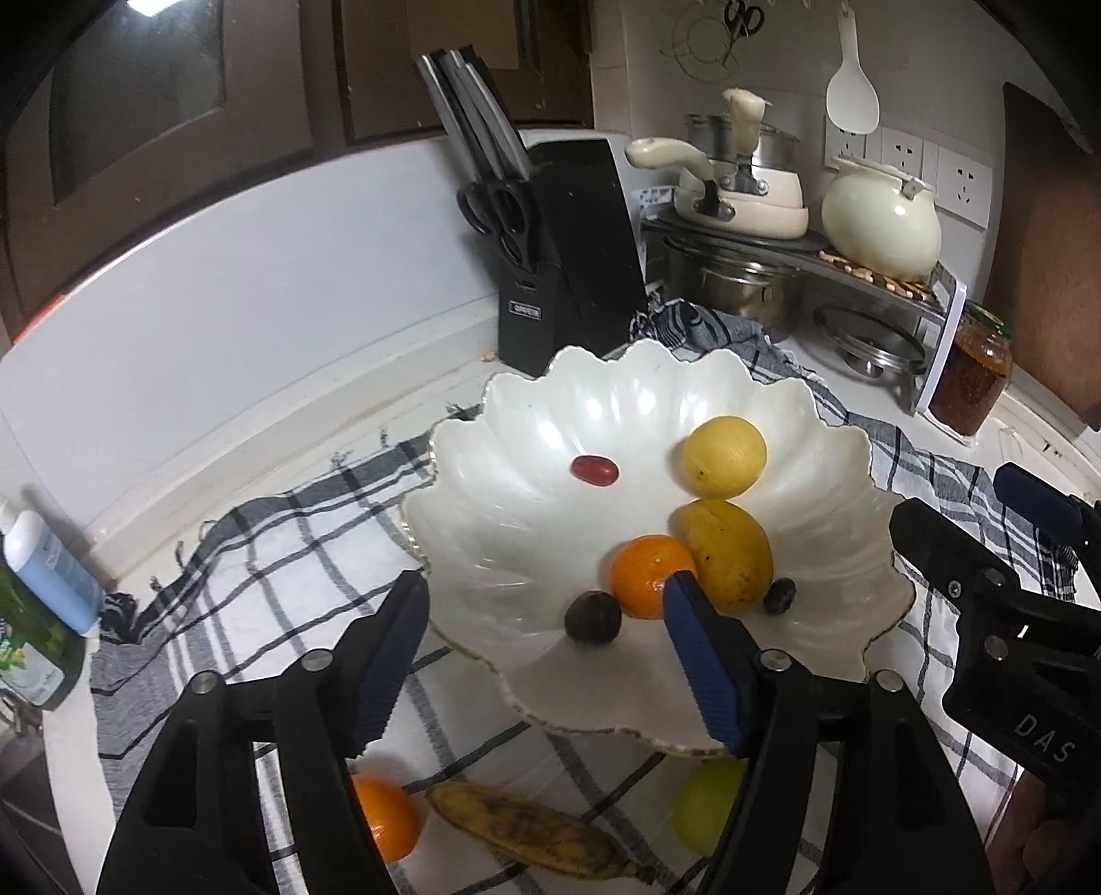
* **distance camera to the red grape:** 29 centimeters
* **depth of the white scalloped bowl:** 30 centimeters
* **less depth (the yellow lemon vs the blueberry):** the blueberry
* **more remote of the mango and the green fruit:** the mango
